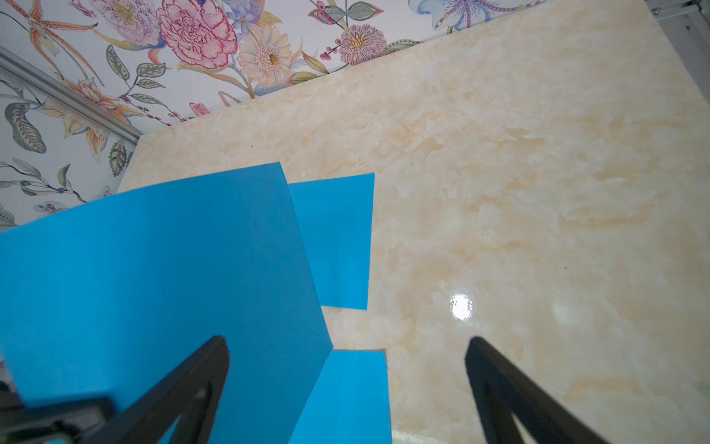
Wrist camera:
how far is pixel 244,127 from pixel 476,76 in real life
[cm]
around 48.2cm

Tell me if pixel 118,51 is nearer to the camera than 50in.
yes

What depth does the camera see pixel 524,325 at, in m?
around 0.260m

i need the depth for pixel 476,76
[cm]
around 39.5cm

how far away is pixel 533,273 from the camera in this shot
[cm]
around 27.3cm

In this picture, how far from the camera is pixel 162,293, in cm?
around 11.2cm

